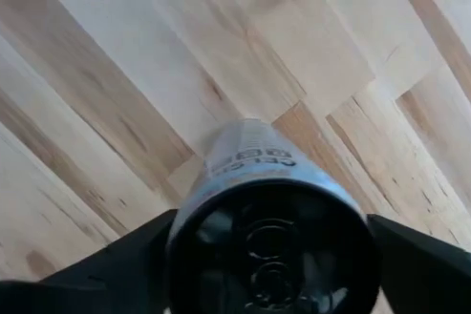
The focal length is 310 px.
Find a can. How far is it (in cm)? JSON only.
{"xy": [274, 257], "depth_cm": 7.5}
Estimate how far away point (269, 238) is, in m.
0.075
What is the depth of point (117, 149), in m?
0.222
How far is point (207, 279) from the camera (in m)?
0.076
